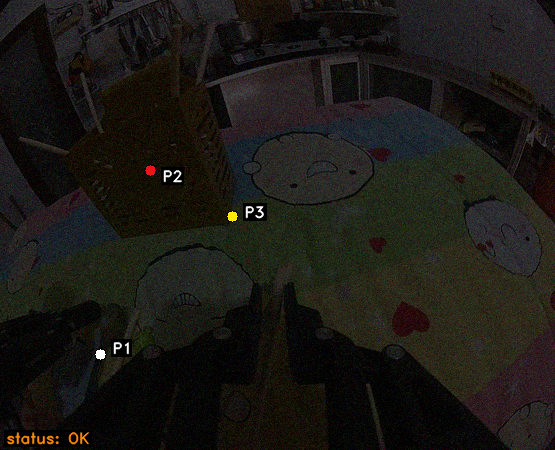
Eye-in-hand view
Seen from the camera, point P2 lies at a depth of 177 mm.
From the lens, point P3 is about 227 mm away.
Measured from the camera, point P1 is 137 mm away.
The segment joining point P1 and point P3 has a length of 190 mm.
